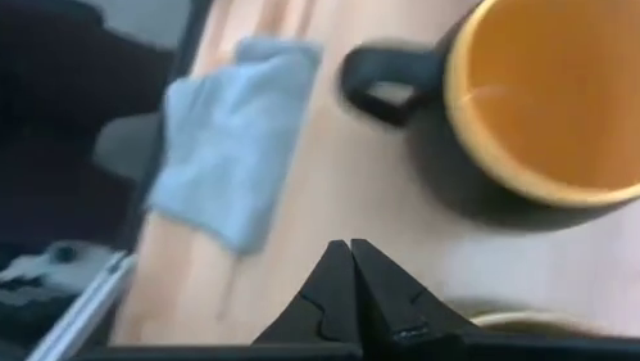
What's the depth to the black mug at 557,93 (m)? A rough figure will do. Looks like 0.20 m.
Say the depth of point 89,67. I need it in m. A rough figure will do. Roughly 0.73 m from the viewpoint.
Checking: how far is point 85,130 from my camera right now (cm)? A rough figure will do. Its depth is about 73 cm.
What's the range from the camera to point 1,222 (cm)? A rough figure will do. Looks like 70 cm.
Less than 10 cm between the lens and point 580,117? No.
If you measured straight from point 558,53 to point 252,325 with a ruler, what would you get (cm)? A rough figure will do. Somewhere around 32 cm.
